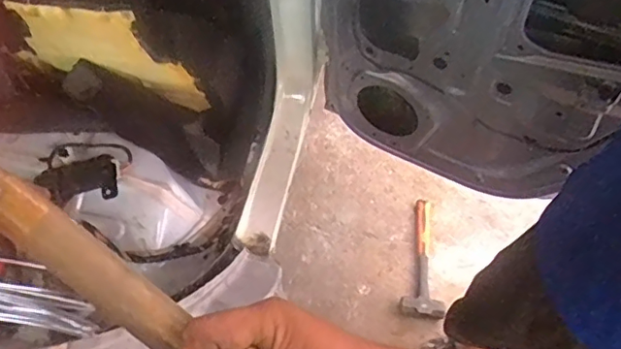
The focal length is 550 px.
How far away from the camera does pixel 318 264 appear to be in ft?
5.332

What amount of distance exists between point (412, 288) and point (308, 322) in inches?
52.02

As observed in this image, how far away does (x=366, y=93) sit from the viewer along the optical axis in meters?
1.210

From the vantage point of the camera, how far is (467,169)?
4.051 feet

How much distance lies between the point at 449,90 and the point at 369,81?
0.577 feet

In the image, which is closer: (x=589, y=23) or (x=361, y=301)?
(x=589, y=23)

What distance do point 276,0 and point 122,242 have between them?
0.595 m

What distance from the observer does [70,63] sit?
115.5cm

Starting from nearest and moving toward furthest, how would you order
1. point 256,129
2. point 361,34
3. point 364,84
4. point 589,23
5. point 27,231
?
1. point 27,231
2. point 589,23
3. point 361,34
4. point 364,84
5. point 256,129

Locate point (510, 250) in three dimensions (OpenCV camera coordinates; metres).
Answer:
(0.348, 0.132, 0.960)

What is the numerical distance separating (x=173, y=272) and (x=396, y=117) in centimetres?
58.6

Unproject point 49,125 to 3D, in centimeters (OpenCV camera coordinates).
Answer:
(-57.7, -10.9, 122.5)

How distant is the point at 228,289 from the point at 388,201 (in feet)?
2.789

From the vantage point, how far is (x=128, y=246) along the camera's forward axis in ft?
3.646

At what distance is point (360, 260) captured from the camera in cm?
163.4

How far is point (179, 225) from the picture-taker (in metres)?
1.171

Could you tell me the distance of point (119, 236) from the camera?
3.626 feet

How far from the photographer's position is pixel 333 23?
1.120 metres

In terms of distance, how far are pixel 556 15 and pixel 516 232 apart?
35.62 inches

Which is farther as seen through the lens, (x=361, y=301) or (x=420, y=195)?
(x=420, y=195)

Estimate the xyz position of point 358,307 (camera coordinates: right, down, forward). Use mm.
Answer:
(136, 377, 1561)

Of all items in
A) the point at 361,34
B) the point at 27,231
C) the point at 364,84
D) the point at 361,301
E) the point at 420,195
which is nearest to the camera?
the point at 27,231

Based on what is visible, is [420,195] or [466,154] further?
[420,195]
